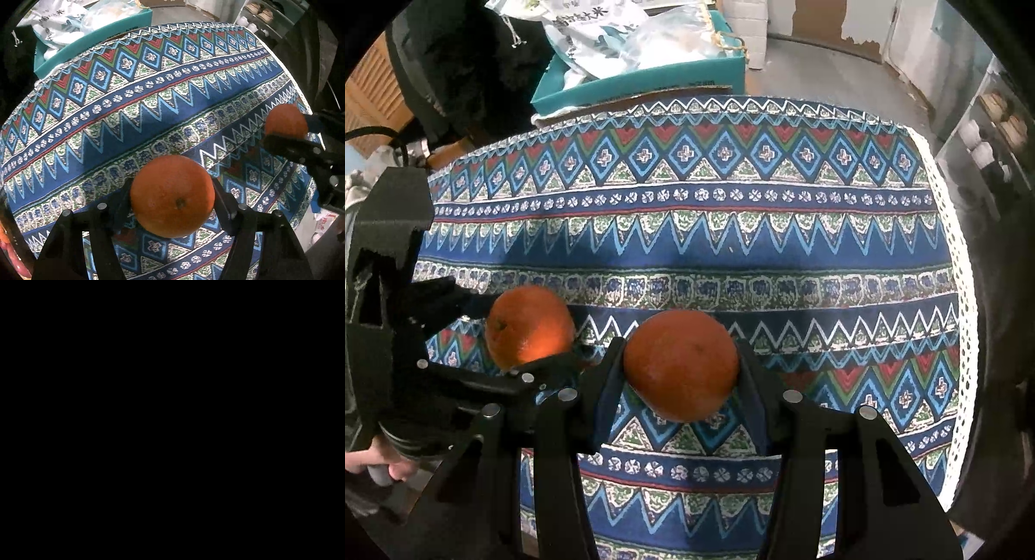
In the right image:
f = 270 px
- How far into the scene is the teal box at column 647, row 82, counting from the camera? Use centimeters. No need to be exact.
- About 31 cm
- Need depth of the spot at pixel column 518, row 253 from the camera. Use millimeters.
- About 214 mm
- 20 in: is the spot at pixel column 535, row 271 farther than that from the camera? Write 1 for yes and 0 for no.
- 0
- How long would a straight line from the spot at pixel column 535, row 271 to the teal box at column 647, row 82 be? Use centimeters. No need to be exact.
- About 31 cm
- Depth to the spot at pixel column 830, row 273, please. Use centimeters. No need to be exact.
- About 17 cm
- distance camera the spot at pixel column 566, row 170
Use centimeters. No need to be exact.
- About 22 cm
